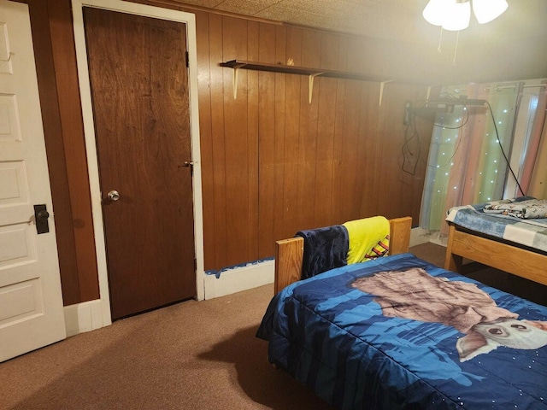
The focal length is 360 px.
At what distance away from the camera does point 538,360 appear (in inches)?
52.6

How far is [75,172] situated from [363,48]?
2.70 meters

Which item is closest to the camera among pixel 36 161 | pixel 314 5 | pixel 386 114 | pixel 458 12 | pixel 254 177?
pixel 458 12

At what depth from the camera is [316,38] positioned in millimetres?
3109

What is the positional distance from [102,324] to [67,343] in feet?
0.79

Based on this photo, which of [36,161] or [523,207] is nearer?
[36,161]

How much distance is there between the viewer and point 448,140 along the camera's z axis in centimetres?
399

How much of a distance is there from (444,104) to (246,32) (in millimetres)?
2262

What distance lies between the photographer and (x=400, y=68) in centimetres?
373

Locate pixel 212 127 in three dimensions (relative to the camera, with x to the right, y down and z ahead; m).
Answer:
(-0.47, -0.59, 2.76)

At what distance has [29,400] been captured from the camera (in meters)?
1.88

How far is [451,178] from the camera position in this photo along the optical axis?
13.1ft

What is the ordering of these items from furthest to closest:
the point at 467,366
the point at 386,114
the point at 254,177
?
1. the point at 386,114
2. the point at 254,177
3. the point at 467,366

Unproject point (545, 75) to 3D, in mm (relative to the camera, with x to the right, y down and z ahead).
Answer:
(2415, -1149, 3211)

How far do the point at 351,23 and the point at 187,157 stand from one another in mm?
1701

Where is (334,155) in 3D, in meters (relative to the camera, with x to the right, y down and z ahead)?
(0.59, -0.47, 3.47)

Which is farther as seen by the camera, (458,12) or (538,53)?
(538,53)

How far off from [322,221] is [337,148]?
0.73m

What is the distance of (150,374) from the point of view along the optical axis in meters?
2.08

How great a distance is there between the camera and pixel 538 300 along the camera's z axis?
298cm

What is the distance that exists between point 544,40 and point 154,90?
335 cm

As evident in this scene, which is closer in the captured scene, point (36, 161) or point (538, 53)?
point (36, 161)

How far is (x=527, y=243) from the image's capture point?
7.55 ft
